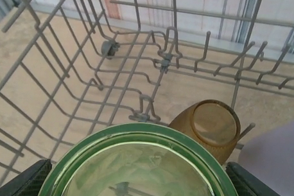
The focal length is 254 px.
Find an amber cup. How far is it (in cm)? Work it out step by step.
Pixel: (211, 125)
Endpoints: (187, 107), (236, 143)
Apparent size = sqrt((236 - 187)^2 + (143 - 107)^2) = 61 px
Real size: about 5.4 cm
Depth = focal length * real size / apparent size = 254 * 5.4 / 61 = 22.5 cm
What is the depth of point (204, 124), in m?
0.234
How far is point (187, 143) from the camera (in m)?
0.092
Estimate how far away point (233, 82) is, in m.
0.397
